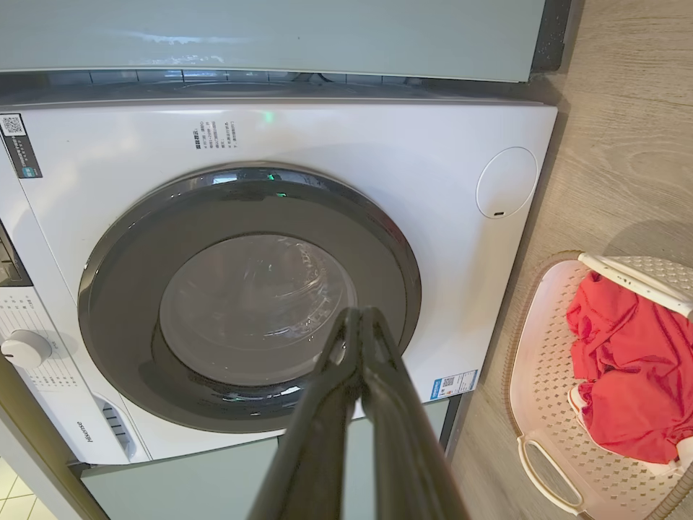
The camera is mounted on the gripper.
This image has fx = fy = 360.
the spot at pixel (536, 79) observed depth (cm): 53.9
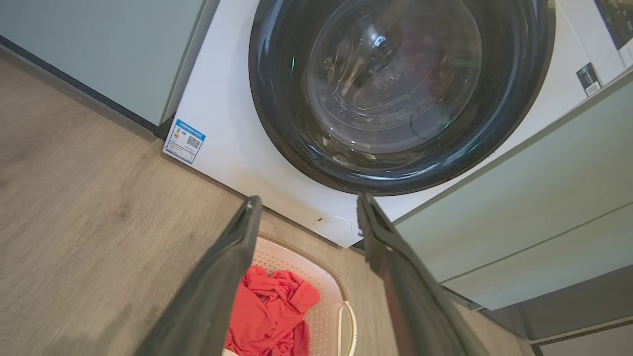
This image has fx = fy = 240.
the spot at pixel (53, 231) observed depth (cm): 39.8
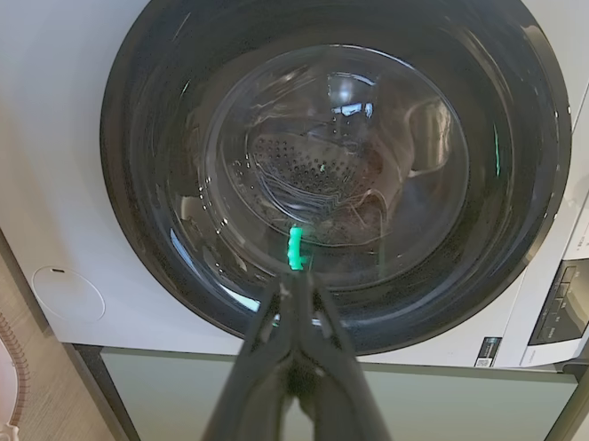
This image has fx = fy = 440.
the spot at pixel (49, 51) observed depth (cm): 44.1
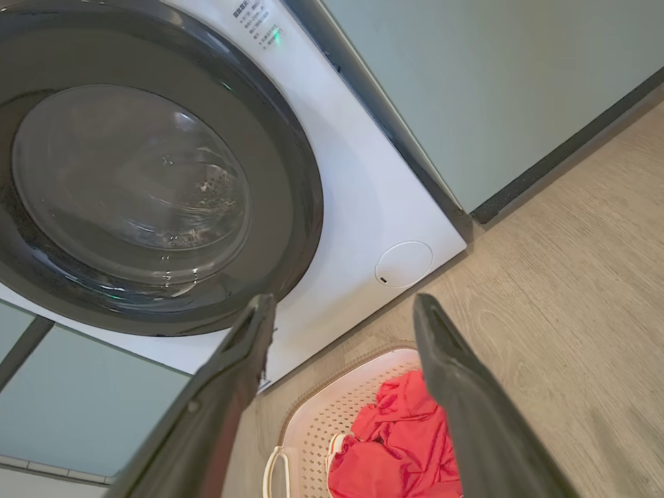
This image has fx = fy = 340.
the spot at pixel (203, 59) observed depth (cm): 35.6
